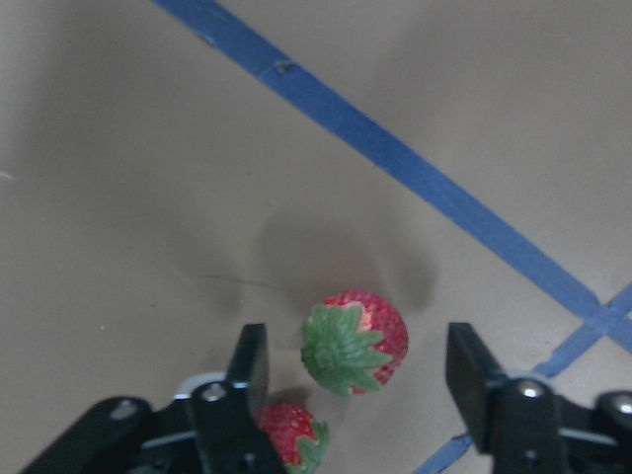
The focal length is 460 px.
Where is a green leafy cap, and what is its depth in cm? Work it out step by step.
Pixel: (339, 355)
Edge pixels: (346, 307), (346, 395)
Apparent span = 395 - 307 = 88 px
Physical span ≈ 2.6 cm
Depth = focal length * physical span / apparent span = 460 * 2.6 / 88 = 13.6 cm
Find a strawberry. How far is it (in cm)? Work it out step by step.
Pixel: (354, 333)
Edge pixels: (323, 386), (381, 298)
Apparent span = sqrt((381 - 323)^2 + (386 - 298)^2) = 105 px
Physical span ≈ 3.1 cm
Depth = focal length * physical span / apparent span = 460 * 3.1 / 105 = 13.6 cm
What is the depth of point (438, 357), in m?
0.166
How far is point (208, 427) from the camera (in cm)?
9.5
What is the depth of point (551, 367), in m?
0.169
